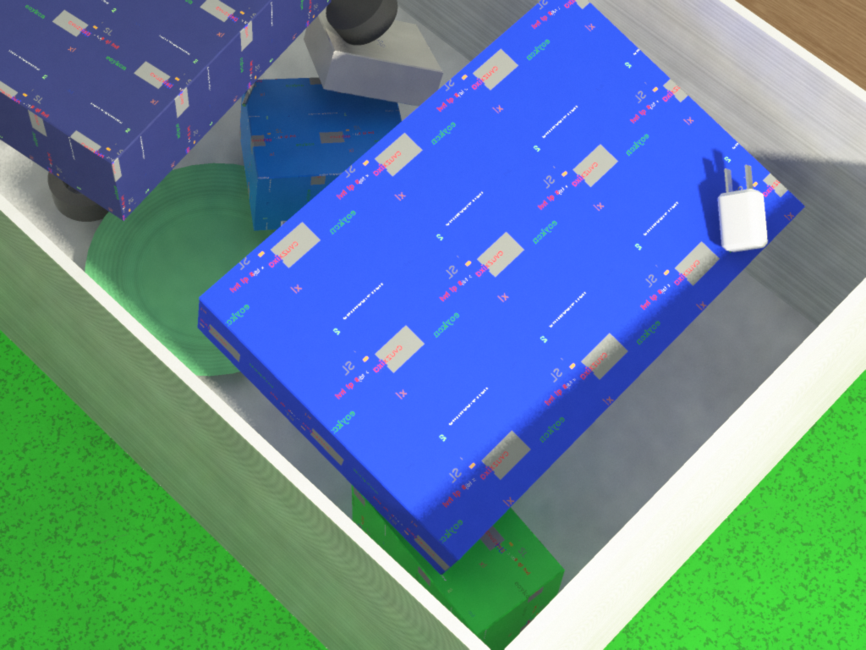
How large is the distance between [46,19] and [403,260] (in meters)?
0.265

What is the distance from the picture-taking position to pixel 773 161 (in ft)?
3.197

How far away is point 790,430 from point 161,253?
0.440 metres

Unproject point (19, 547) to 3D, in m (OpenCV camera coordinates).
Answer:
(-0.258, 0.139, 0.960)

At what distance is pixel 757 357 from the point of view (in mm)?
1042

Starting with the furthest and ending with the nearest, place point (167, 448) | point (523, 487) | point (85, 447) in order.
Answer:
point (85, 447)
point (167, 448)
point (523, 487)

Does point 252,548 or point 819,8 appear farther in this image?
point 819,8

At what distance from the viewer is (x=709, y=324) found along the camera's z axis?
1054 mm

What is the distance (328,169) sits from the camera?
1.021m

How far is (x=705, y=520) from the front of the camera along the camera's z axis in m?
0.914

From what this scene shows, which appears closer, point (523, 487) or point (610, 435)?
point (523, 487)

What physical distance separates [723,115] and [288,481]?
40.3 centimetres

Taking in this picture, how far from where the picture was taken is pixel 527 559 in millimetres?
881

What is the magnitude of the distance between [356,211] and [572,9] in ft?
0.630

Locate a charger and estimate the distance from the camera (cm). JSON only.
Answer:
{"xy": [742, 216], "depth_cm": 88.7}

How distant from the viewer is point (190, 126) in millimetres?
941

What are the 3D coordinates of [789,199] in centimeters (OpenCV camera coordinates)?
(21.4, -7.6, 92.4)

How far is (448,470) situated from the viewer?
83.9 cm
